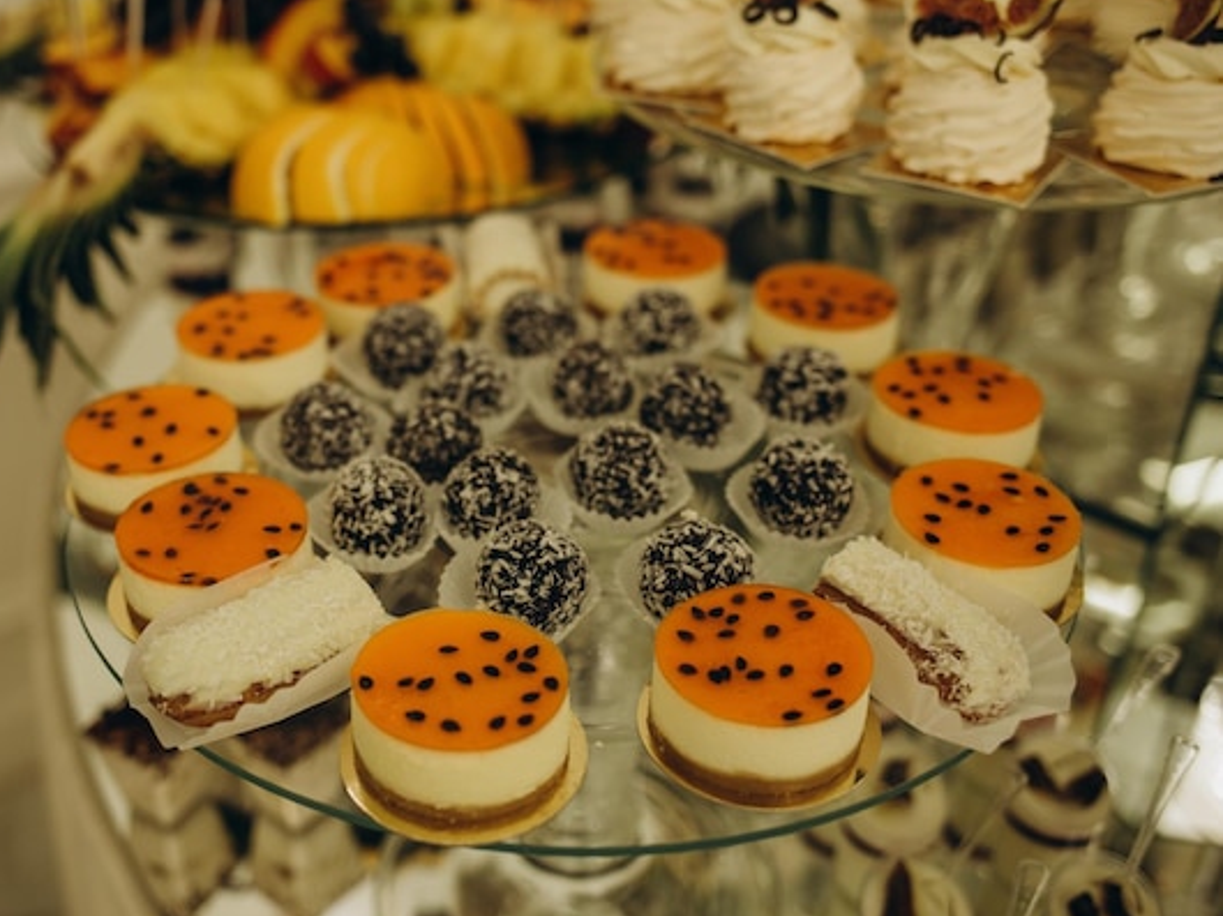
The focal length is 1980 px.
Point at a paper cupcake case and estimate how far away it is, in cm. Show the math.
Location: (464, 589)
Edge pixels: (439, 580), (596, 603)
Apparent size = sqrt((596 - 439)^2 + (603 - 580)^2) = 159 px
True size ≈ 5.1 cm
Depth = focal length * true size / apparent size = 1980 * 5.1 / 159 = 63.5 cm
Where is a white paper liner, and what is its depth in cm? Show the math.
Location: (248, 714)
Edge pixels: (123, 686), (354, 658)
Apparent size = sqrt((354 - 123)^2 + (686 - 658)^2) = 233 px
True size ≈ 6.9 cm
Depth = focal length * true size / apparent size = 1980 * 6.9 / 233 = 58.6 cm
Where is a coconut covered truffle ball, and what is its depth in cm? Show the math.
Location: (691, 561)
Edge pixels: (638, 582), (744, 541)
Apparent size = sqrt((744 - 638)^2 + (582 - 541)^2) = 114 px
True size ≈ 3.5 cm
Depth = focal length * true size / apparent size = 1980 * 3.5 / 114 = 60.8 cm
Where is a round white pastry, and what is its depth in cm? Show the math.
Location: (970, 111)
Edge pixels: (887, 114), (1051, 109)
Apparent size = sqrt((1051 - 887)^2 + (114 - 109)^2) = 164 px
True size ≈ 5.3 cm
Depth = focal length * true size / apparent size = 1980 * 5.3 / 164 = 64.0 cm
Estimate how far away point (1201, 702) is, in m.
0.696
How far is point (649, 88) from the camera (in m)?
0.736
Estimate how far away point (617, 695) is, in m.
0.618
